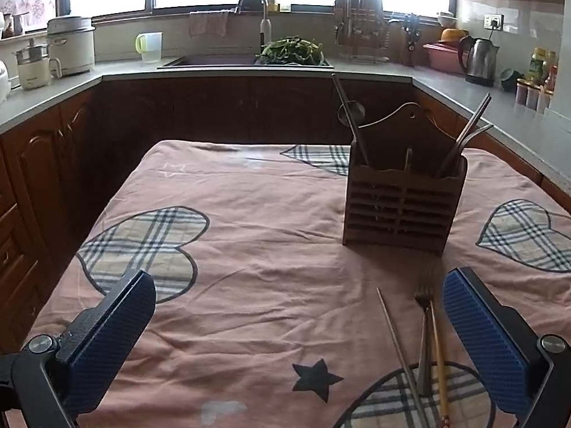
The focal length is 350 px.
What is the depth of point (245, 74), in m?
1.436
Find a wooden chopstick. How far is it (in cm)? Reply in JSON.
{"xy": [442, 388], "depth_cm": 25.0}
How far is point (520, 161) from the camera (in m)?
0.717
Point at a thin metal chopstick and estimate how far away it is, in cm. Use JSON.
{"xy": [407, 371], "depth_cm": 27.2}
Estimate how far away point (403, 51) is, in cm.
178.5
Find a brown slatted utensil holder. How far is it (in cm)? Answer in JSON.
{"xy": [404, 200], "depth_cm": 42.0}
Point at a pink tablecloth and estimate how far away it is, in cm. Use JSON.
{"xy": [256, 240], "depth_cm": 45.6}
